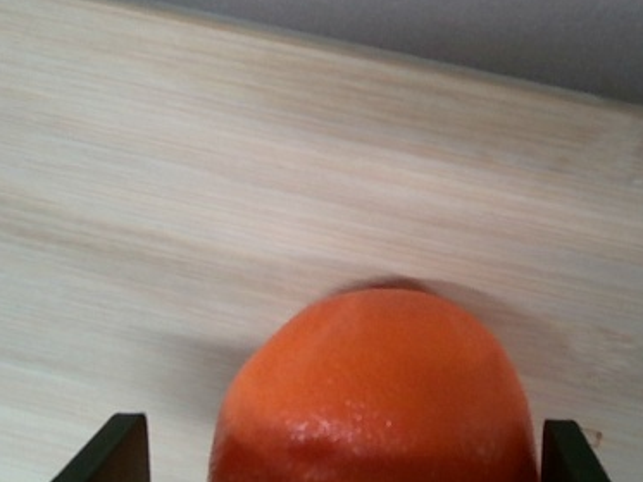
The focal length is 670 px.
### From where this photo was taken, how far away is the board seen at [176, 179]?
about 17.4 cm

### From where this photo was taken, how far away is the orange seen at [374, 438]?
about 13.3 cm

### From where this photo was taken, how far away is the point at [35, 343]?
about 20.3 cm

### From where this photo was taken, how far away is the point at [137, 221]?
about 18.0 cm

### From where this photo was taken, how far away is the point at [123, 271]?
about 18.7 cm

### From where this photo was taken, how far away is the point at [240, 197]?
about 17.2 cm

